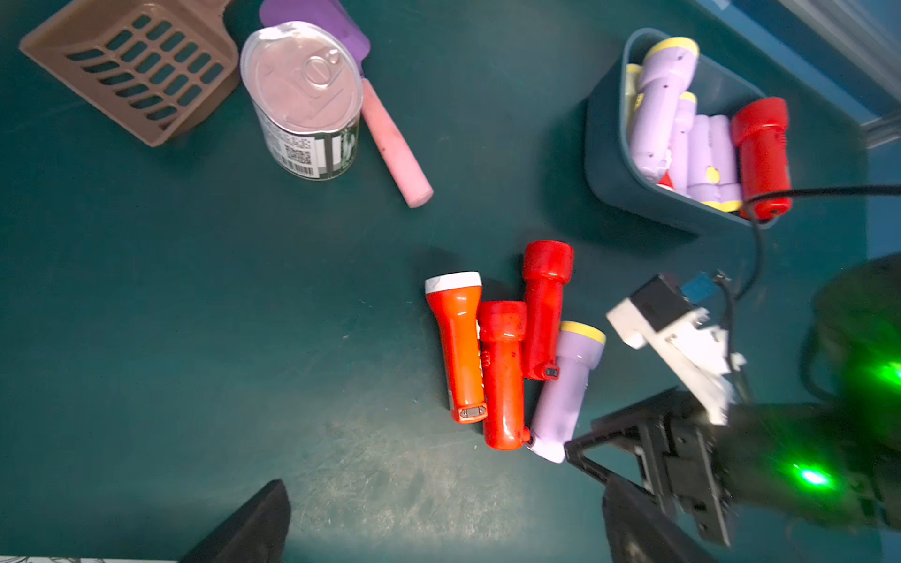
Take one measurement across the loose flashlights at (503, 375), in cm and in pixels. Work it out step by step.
Actual span ≈ 3.4 cm
Edges: (482, 376), (522, 375)
Span in pixels = √((522 - 482)² + (376 - 375)²) = 40 px
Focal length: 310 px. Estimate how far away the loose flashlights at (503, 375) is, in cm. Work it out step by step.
Distance from the camera = focal length × actual span / span in pixels = 310 × 3.4 / 40 = 26.4 cm
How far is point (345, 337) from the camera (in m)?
0.265
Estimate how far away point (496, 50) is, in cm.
33.7
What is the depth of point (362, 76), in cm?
26.4
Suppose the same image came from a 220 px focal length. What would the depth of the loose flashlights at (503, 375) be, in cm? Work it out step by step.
Distance from the camera = focal length × actual span / span in pixels = 220 × 3.4 / 40 = 18.7 cm
